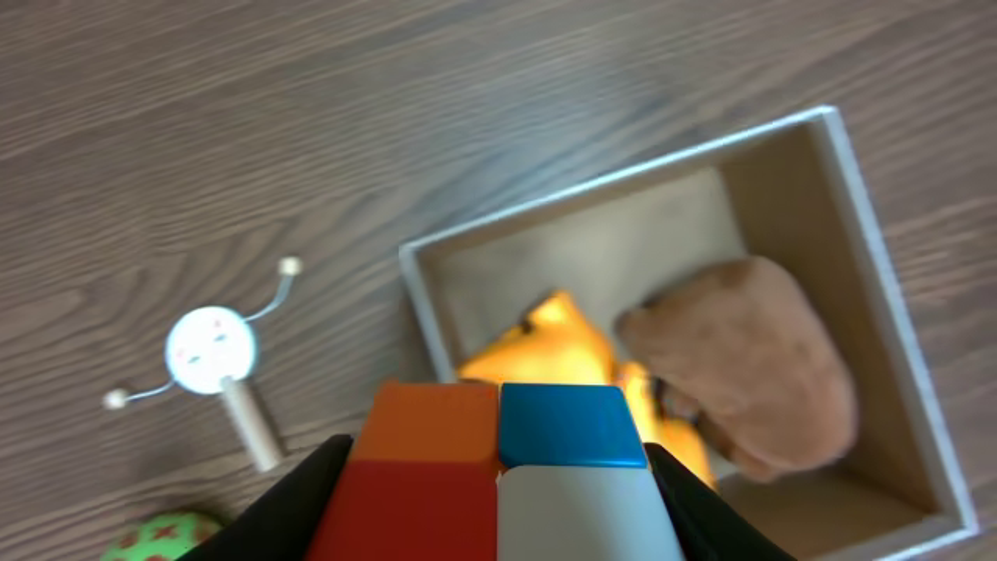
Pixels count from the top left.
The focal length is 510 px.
The brown plush is approximately 8.0 cm in width.
Of the brown plush and the block at (x=566, y=423), the one sitting further away is the brown plush.
From the block at (x=566, y=423) to the brown plush at (x=732, y=340) it is 17.1 cm.
